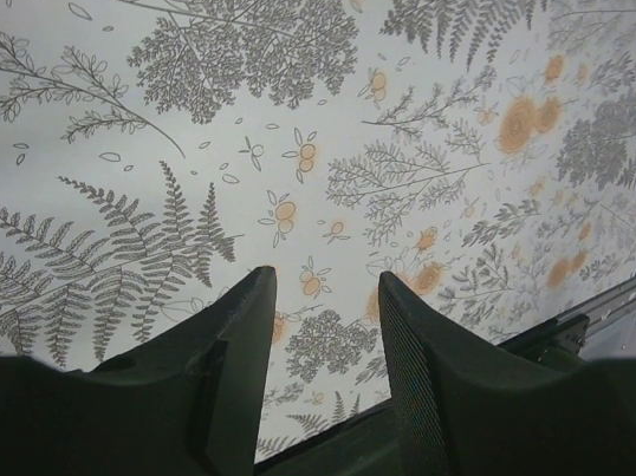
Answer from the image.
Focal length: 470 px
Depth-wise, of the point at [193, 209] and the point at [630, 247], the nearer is the point at [193, 209].
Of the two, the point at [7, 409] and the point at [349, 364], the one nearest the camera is the point at [7, 409].
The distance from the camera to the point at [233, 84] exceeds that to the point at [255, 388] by 10.9cm.
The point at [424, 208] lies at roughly 33.9cm from the camera.
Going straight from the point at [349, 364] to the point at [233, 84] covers 22.9cm.
